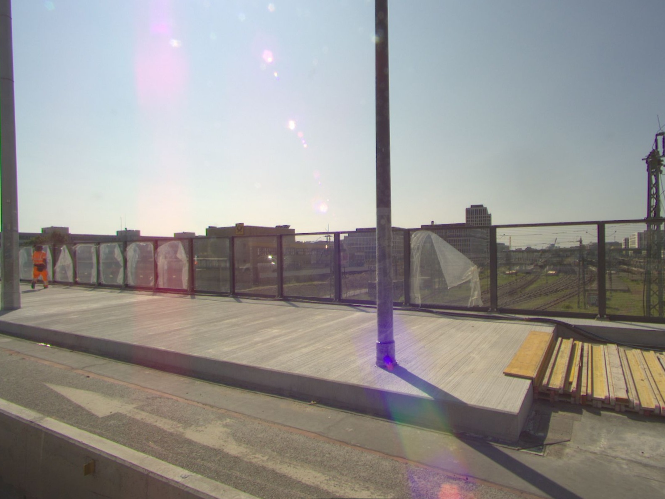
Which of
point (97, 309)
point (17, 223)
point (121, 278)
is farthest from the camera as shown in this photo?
point (121, 278)

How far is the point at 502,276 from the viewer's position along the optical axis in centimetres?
857

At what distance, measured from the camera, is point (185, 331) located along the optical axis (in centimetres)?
752

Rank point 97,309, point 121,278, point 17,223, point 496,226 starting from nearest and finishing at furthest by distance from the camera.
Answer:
point 496,226 < point 97,309 < point 17,223 < point 121,278

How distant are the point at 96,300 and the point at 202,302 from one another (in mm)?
3721

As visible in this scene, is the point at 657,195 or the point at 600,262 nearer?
the point at 600,262

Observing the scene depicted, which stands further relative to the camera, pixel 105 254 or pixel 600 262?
pixel 105 254

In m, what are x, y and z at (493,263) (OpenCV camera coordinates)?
(3.46, 0.29, 8.58)

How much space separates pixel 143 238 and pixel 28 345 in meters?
8.32

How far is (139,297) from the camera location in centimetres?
1311

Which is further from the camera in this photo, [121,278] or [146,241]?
[121,278]

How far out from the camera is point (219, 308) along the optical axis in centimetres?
1014

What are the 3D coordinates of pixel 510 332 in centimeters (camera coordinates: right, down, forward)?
(299, 134, 670)

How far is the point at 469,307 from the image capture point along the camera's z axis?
29.2ft

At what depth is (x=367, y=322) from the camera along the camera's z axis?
7.93 meters

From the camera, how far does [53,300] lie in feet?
41.1

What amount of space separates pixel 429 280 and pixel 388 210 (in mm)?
4886

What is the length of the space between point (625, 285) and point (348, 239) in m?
6.11

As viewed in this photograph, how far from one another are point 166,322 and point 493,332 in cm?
634

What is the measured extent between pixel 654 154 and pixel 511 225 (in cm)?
1211

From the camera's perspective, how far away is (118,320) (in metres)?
8.94

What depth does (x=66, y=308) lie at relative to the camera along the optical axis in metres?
11.0

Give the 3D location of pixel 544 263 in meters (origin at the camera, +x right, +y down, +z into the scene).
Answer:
(4.33, 0.28, 8.14)
